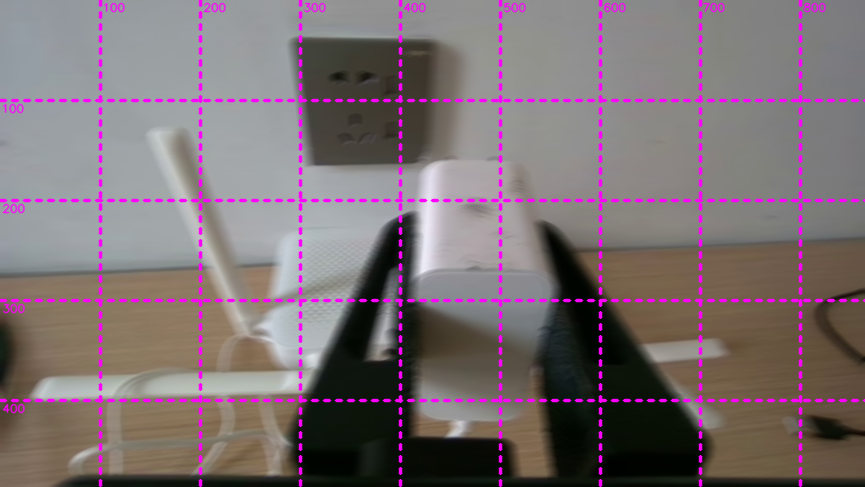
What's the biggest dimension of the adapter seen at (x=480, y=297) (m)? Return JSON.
{"estimate_m": 0.073}
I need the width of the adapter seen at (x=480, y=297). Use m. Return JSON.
{"estimate_m": 0.030}
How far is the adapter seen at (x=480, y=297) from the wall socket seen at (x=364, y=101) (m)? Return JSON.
{"estimate_m": 0.228}
